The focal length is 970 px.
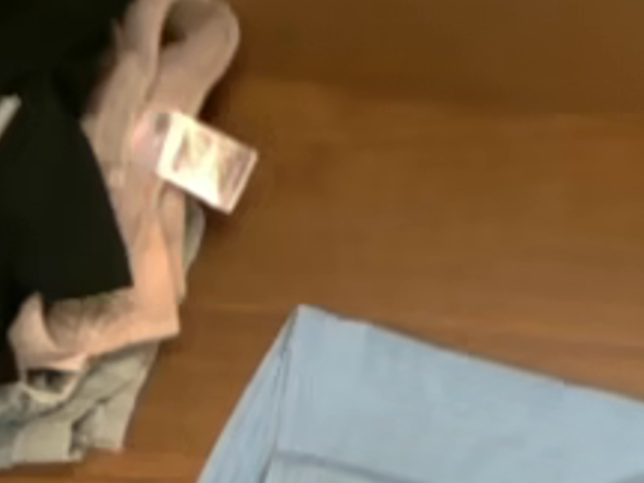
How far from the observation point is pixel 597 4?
529mm

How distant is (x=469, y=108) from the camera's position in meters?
0.633

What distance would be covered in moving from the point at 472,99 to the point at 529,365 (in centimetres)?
18.4

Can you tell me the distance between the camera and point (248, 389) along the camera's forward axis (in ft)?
1.823

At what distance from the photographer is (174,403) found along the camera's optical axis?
0.554 metres

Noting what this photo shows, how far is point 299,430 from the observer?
545mm

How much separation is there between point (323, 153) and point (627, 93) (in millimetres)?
197

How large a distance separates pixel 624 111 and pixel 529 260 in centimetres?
12.8

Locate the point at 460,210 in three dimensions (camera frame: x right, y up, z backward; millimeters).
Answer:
(87, 19, -602)

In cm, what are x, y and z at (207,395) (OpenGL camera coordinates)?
(-6.4, -8.8, -55.6)

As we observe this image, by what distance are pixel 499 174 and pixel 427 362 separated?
0.134m

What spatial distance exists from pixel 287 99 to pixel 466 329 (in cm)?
19.3

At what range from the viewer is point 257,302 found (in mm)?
579

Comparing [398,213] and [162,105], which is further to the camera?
[398,213]

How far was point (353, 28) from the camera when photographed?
582mm

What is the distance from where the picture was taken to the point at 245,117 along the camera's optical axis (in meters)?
0.634

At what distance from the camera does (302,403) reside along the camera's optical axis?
55.1cm

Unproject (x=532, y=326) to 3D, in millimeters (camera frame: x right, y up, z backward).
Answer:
(125, -50, -568)
